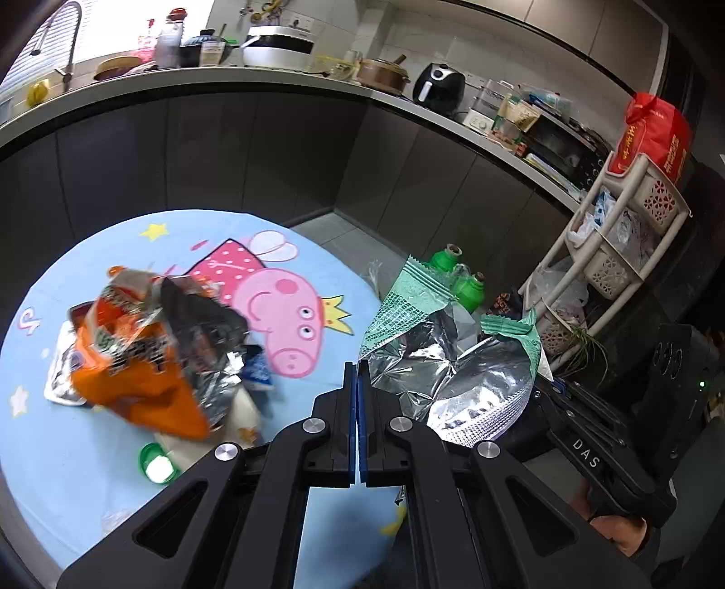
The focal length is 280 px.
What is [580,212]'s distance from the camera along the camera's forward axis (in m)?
0.72

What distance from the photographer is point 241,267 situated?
34.6 centimetres

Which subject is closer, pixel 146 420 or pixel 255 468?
pixel 255 468

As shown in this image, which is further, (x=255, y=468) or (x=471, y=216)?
(x=471, y=216)

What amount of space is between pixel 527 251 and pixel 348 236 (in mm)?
950

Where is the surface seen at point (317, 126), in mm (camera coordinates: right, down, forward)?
(-168, -783, 1036)

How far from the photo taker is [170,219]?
0.36 metres

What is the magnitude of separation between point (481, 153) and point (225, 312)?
4.109ft

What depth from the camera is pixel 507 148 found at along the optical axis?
1006 mm

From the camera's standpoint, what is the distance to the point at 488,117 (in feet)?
3.60

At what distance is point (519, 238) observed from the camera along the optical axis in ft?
3.61

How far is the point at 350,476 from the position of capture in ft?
0.22

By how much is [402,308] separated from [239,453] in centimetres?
10.3

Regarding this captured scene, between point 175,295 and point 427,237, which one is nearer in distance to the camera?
point 175,295

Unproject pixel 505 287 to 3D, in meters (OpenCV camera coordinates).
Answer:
(0.747, -0.086, 1.256)

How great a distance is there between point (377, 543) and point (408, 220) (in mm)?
1411

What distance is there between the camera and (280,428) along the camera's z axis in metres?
0.23

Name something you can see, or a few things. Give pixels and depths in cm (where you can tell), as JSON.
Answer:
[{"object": "green cap", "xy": [157, 465], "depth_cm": 16.0}, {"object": "blue Peppa Pig tablecloth", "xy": [281, 317], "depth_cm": 31.3}, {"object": "orange snack bag", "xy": [136, 349], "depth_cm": 12.9}, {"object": "white basket rack", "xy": [625, 240]}]
